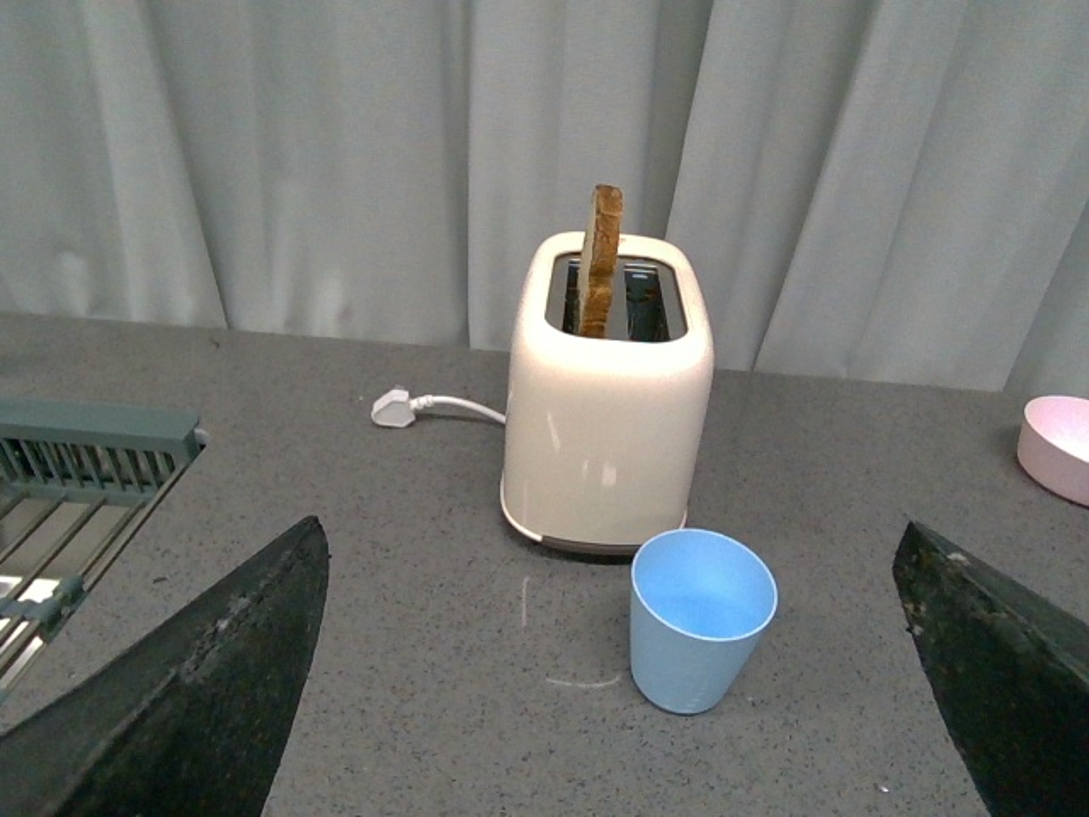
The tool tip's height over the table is 28 cm.
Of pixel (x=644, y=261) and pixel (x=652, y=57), pixel (x=652, y=57) is higher.
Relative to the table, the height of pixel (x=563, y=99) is 26 cm.
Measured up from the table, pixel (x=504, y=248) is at 11 cm.
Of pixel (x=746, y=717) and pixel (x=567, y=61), pixel (x=567, y=61) is higher.
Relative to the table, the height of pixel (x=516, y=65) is 28 cm.
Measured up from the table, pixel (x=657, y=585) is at 5 cm.
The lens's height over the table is 35 cm.
